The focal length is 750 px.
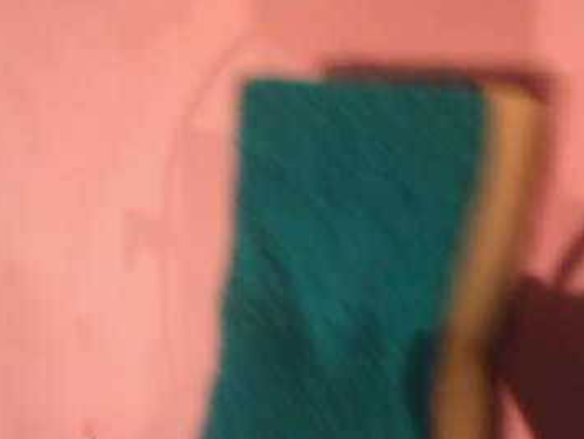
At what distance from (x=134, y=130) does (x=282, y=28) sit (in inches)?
2.75

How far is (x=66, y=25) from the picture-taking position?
0.950ft

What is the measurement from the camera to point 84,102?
0.281 m

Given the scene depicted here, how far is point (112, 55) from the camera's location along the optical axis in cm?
27.1

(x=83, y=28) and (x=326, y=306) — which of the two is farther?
(x=83, y=28)

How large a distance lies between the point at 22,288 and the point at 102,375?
5.8cm

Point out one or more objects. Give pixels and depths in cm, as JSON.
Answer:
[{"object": "sponge", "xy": [369, 318], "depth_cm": 16.5}]

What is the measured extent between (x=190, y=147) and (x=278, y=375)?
0.308 feet

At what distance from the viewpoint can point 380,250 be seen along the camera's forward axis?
0.164m

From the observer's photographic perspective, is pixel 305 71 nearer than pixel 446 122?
No

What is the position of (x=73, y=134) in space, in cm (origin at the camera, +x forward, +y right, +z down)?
(28.4, -8.0, -3.1)

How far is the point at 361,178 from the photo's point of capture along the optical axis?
0.549 ft

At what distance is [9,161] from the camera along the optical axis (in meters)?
0.310

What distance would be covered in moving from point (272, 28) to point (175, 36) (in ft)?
0.137

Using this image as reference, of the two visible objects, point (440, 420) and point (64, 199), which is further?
point (64, 199)

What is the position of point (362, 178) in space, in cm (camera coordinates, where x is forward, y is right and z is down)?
(16.7, 1.6, -0.9)

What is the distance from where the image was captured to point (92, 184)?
0.276m

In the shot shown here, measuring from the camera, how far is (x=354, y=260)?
16.8 cm
